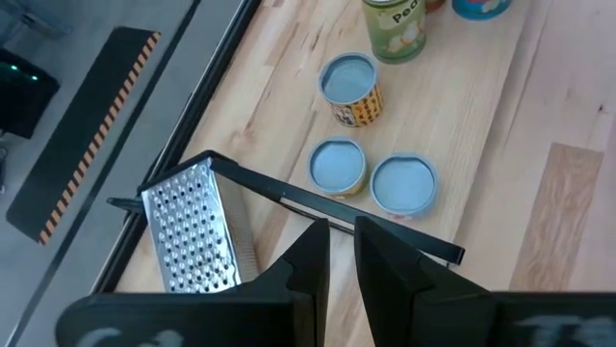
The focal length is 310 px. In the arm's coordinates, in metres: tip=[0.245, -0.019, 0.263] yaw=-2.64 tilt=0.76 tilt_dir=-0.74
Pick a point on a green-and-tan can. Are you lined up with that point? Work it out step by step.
Green-and-tan can: pixel (395, 15)
Going straight down, the gripper lands at: (392, 273)
Error right in the picture ≈ 0.033 m
Error up in the picture ≈ 0.244 m
Picture right, in the arm's axes = (cos(yaw), sin(yaw)) = (cos(-2.64), sin(-2.64)) = (-0.877, -0.481)
Picture up, in the arm's axes = (-sin(yaw), cos(yaw)) = (0.481, -0.877)
Move = error right · picture right + error up · picture up = 0.033 · (-0.877, -0.481) + 0.244 · (0.481, -0.877) = (0.088, -0.230) m
Target = tip + move = (0.245, -0.019) + (0.088, -0.230) = (0.333, -0.249) m
Length of the move = √(0.088² + (-0.230)²) = 0.246 m
Lined up (within 0.02 m)? 0.246 ≥ 0.02, so no
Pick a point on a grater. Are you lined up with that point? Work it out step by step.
Grater: pixel (193, 202)
Going straight down, the gripper lands at: (392, 273)
Error right in the picture ≈ -0.235 m
Error up in the picture ≈ 0.088 m
Picture right, in the arm's axes = (cos(yaw), sin(yaw)) = (cos(-2.64), sin(-2.64)) = (-0.877, -0.481)
Picture up, in the arm's axes = (-sin(yaw), cos(yaw)) = (0.481, -0.877)
Move = error right · picture right + error up · picture up = -0.235 · (-0.877, -0.481) + 0.088 · (0.481, -0.877) = (0.248, 0.036) m
Target = tip + move = (0.245, -0.019) + (0.248, 0.036) = (0.493, 0.017) m
Length of the move = √(0.248² + 0.036²) = 0.251 m
Lined up (within 0.02 m)? 0.251 ≥ 0.02, so no
